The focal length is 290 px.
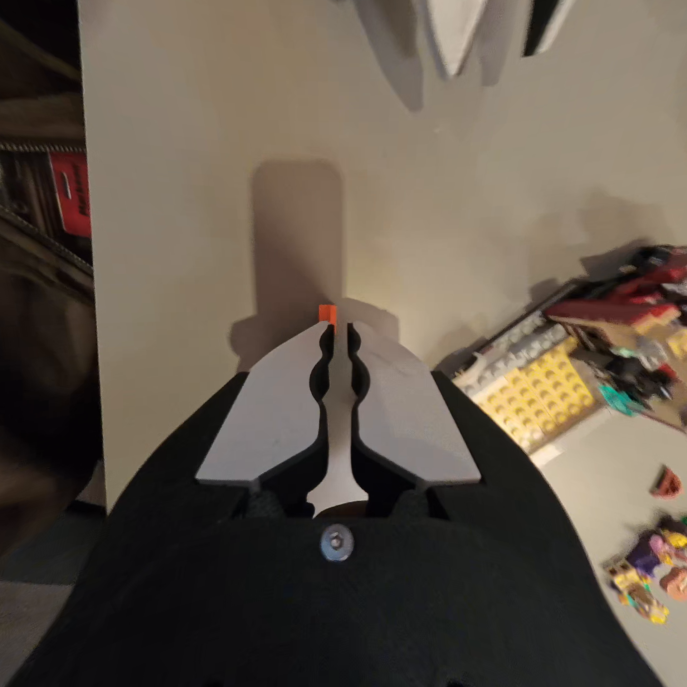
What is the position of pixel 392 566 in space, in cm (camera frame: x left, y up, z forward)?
(-0.8, -3.6, 4.7)

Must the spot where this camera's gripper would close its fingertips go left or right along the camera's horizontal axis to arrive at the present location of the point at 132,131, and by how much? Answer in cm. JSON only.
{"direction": "left", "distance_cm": 10.5}

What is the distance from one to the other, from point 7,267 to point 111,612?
0.18 m

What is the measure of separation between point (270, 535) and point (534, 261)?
18.3cm

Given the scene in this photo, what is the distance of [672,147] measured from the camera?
6.02 inches

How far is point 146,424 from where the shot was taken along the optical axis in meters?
0.17

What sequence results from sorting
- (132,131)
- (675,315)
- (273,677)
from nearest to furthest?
1. (273,677)
2. (675,315)
3. (132,131)

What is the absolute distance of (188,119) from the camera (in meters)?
0.14

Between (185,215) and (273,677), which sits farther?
(185,215)

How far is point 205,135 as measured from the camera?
0.15 m

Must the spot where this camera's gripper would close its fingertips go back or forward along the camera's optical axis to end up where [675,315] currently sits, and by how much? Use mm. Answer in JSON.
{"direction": "back", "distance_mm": 34}

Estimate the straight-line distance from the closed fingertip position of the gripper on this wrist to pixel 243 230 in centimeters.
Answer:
7.6

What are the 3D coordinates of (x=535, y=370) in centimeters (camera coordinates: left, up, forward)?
(-10.3, -1.4, 15.4)

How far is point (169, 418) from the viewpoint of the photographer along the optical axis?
0.570 feet

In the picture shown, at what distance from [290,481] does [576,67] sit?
0.23 meters

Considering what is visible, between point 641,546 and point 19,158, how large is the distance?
0.43 m

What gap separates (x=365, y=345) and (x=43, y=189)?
186 mm

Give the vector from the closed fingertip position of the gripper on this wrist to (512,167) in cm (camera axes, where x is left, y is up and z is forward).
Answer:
(-9.1, 8.5, 0.9)

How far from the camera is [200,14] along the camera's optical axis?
0.14 meters

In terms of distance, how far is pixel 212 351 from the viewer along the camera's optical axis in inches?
6.59

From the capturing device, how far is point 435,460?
68 mm

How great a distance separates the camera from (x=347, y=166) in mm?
151

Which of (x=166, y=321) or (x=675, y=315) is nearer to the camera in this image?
(x=675, y=315)

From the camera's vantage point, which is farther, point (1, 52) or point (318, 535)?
point (1, 52)

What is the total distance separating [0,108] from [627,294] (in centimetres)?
29.8

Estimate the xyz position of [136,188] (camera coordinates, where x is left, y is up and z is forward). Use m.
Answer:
(0.108, 0.081, 0.150)

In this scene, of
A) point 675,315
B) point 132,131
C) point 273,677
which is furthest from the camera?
point 132,131
